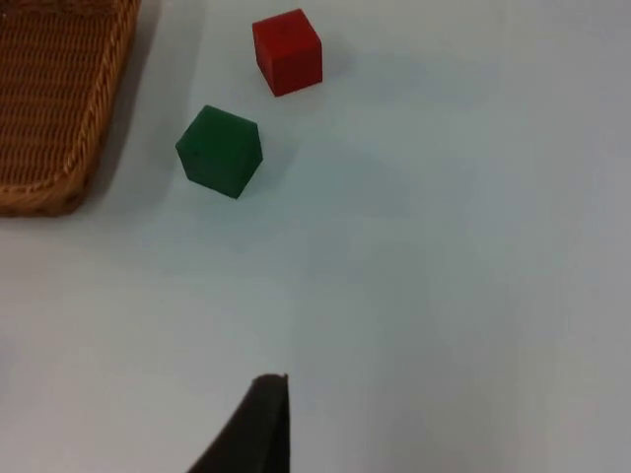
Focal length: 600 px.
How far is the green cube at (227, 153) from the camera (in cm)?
50.4
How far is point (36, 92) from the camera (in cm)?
56.4
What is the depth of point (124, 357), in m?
0.452
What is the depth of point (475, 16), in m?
0.617
